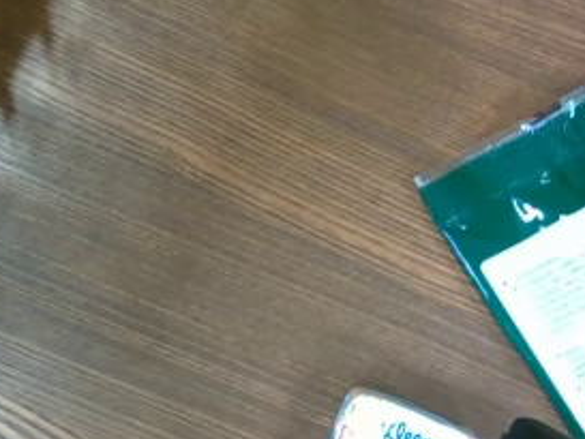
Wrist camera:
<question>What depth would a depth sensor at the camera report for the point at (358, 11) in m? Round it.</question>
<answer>0.32</answer>
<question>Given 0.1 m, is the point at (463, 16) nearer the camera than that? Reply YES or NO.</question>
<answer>NO</answer>
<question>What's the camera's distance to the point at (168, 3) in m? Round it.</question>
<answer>0.30</answer>
